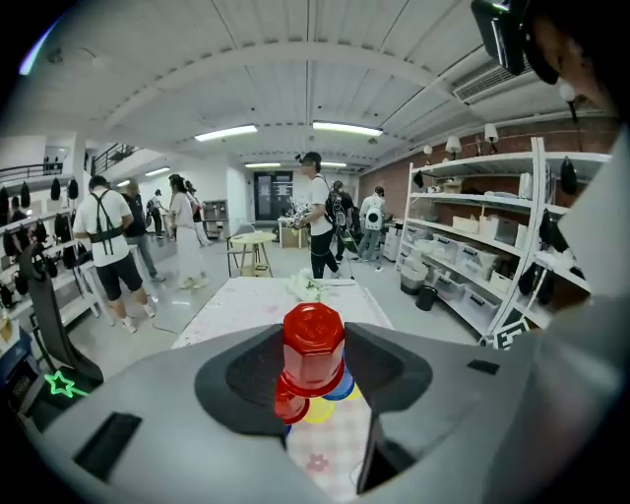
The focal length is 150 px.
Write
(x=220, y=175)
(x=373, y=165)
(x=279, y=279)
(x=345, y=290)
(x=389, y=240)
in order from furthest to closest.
(x=373, y=165)
(x=220, y=175)
(x=389, y=240)
(x=279, y=279)
(x=345, y=290)

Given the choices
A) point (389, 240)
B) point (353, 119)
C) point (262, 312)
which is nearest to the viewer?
point (262, 312)

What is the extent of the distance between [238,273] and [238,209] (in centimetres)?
324.3

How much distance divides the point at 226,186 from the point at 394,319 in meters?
5.042

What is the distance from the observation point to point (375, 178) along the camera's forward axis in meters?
4.722

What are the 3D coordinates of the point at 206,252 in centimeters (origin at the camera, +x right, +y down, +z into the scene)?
(-261.9, -0.5, 321.6)

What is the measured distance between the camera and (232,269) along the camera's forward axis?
246.6cm

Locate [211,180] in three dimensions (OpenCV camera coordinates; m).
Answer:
(-3.040, -2.163, 3.702)

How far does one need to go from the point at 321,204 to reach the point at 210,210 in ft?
13.871

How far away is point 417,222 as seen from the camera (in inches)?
82.36

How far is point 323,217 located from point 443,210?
92.59 inches

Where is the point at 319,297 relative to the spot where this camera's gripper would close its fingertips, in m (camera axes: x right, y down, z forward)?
(0.016, 0.108, 0.408)

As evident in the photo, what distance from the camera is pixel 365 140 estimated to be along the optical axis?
10.476 feet

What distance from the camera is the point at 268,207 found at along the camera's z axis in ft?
17.603

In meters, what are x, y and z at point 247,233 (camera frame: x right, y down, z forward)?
(-0.922, -0.268, 2.000)

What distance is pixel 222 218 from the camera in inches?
161.69

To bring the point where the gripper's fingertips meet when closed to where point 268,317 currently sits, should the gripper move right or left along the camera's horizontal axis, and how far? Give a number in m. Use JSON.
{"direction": "left", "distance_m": 0.154}

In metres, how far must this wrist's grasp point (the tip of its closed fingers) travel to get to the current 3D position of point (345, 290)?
0.543

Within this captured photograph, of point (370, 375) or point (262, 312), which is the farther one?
point (262, 312)

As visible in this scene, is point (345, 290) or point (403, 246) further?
point (403, 246)

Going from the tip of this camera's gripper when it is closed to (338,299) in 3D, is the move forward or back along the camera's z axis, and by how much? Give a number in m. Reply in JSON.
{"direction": "forward", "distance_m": 0.458}

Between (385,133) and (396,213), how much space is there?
6.656 ft

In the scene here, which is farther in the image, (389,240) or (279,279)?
(389,240)

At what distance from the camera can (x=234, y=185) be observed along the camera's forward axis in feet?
14.174

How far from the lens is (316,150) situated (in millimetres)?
4172

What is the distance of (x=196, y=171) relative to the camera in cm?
348.0

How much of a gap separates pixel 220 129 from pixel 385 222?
13.149 ft
